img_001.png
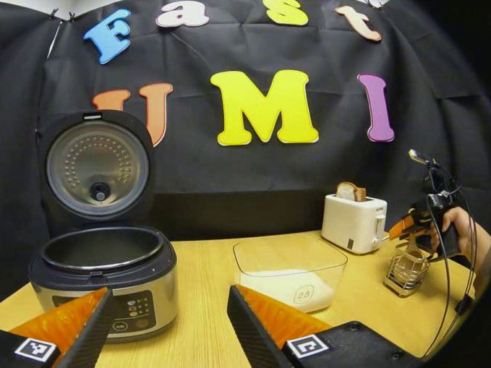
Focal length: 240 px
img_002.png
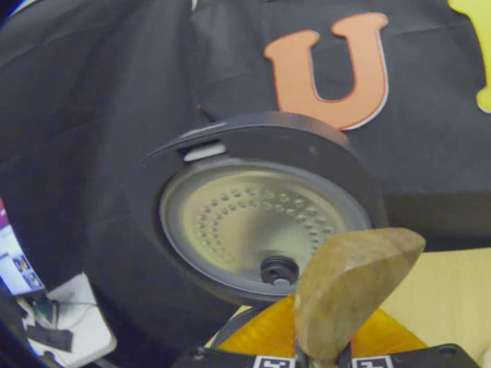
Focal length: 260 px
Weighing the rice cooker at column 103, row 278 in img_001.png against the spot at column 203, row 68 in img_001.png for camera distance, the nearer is the rice cooker at column 103, row 278 in img_001.png.
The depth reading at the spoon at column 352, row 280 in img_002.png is 64 millimeters.
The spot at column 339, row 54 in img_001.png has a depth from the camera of 670 millimeters.
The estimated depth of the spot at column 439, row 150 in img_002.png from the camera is 403 millimeters.
